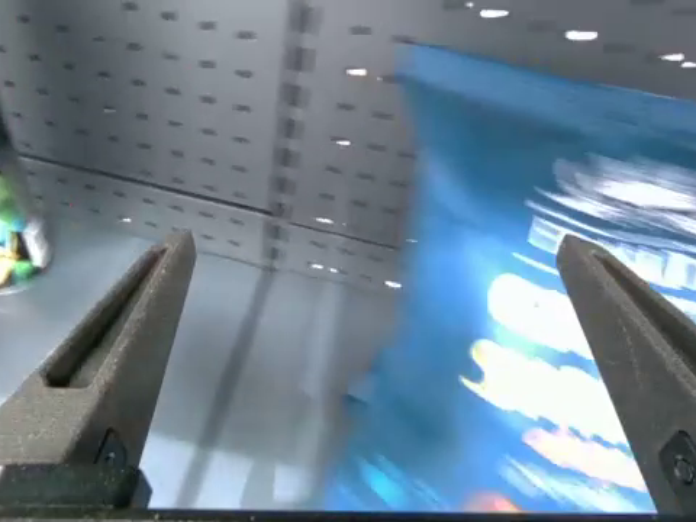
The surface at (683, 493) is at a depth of 7.6 centimetres.
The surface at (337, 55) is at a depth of 28.1 centimetres.
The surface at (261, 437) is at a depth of 31.5 centimetres.
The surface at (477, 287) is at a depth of 17.6 centimetres.
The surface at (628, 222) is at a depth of 17.6 centimetres.
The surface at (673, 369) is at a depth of 7.8 centimetres.
